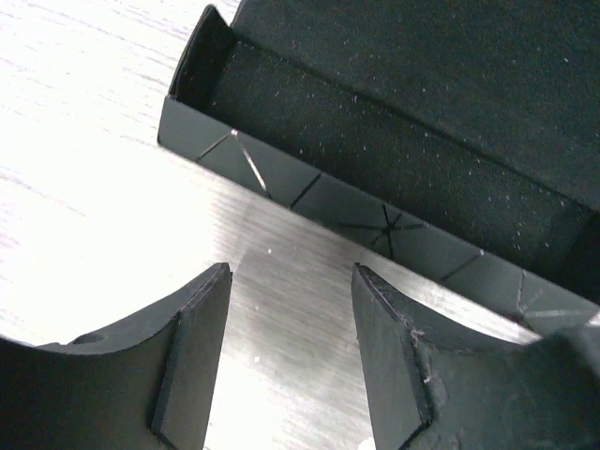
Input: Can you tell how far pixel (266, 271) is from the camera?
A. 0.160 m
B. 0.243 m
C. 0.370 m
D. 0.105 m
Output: A
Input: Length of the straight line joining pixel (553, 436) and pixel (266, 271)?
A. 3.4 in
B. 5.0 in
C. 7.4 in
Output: B
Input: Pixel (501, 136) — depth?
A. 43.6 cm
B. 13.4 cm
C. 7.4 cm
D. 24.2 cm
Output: B
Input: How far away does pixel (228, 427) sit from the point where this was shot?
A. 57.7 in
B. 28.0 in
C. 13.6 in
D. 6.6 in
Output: D
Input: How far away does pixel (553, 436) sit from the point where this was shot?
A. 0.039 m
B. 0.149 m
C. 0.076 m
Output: A
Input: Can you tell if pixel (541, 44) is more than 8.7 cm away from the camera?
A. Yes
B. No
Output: A
